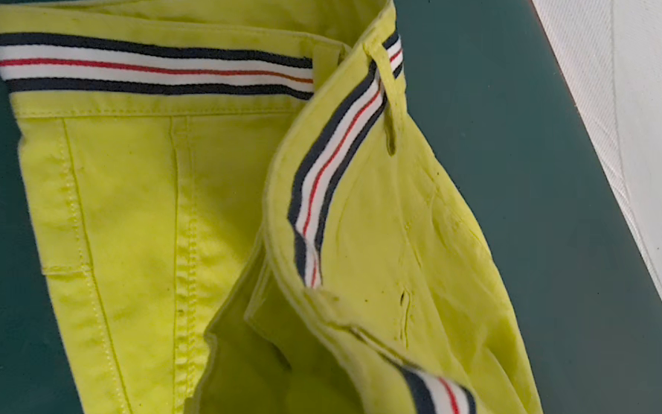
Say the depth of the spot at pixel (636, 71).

Roughly 37.5 centimetres.

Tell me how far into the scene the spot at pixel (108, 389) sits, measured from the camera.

Roughly 21.8 centimetres.

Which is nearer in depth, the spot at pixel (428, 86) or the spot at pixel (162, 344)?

The spot at pixel (162, 344).

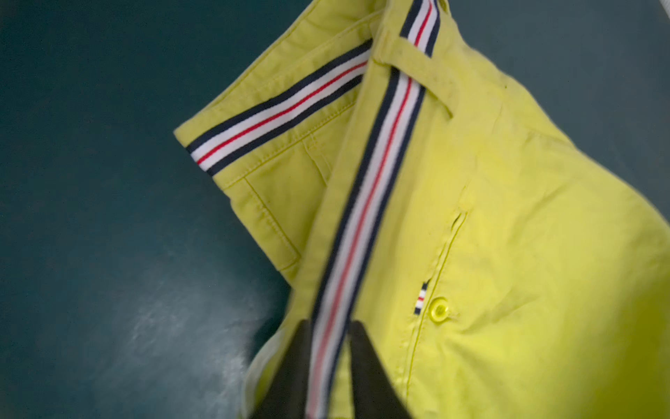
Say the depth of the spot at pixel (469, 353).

Roughly 15.7 centimetres.

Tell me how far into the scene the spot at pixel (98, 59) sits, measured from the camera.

Roughly 12.4 centimetres.

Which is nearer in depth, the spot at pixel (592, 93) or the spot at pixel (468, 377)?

The spot at pixel (468, 377).

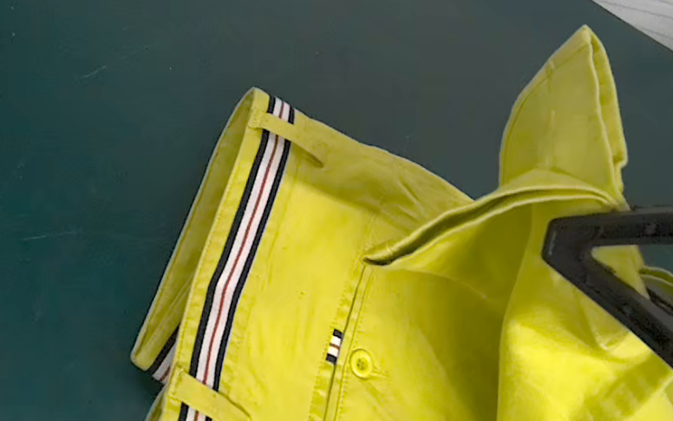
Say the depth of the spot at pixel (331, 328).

Roughly 35.2 centimetres.

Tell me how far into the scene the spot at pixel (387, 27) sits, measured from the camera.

Roughly 50.0 centimetres.

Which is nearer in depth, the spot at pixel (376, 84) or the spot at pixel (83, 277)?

The spot at pixel (83, 277).

